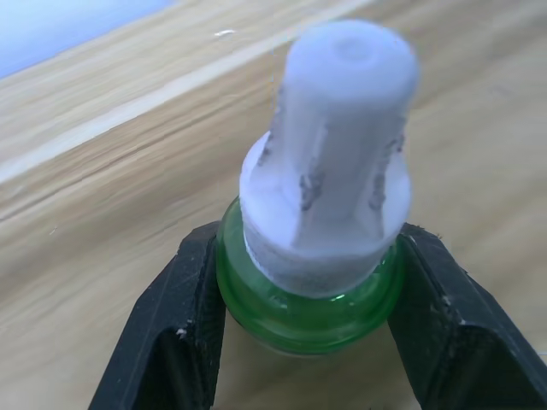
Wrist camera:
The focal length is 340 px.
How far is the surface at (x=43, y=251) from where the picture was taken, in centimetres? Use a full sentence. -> The surface at (x=43, y=251) lies at roughly 12.5 cm from the camera.
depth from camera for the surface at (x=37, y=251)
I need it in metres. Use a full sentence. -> The surface at (x=37, y=251) lies at roughly 0.125 m from the camera.
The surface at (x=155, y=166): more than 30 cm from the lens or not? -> No
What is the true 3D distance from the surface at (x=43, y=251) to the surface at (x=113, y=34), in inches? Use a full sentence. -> The surface at (x=113, y=34) lies at a distance from the surface at (x=43, y=251) of about 5.9 in.
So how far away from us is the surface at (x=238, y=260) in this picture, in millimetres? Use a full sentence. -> The camera is separated from the surface at (x=238, y=260) by 67 mm.
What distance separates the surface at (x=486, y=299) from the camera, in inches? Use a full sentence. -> From where the picture was taken, the surface at (x=486, y=299) is about 2.5 in away.
